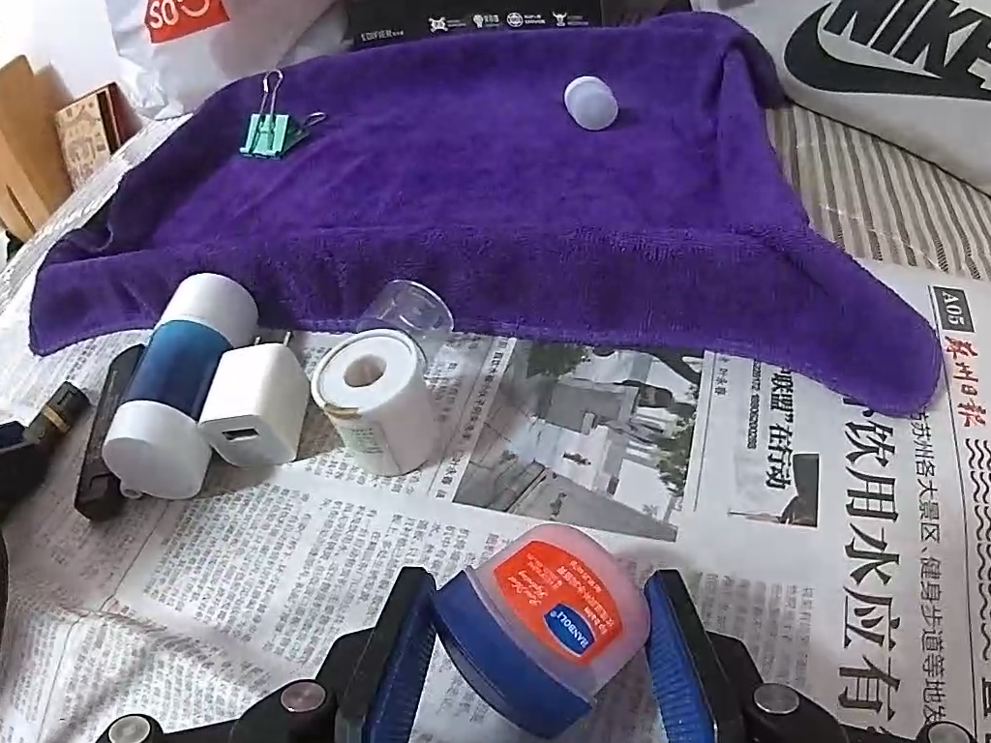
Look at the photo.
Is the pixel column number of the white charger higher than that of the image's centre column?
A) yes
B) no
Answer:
B
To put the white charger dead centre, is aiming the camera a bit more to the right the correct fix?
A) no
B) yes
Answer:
A
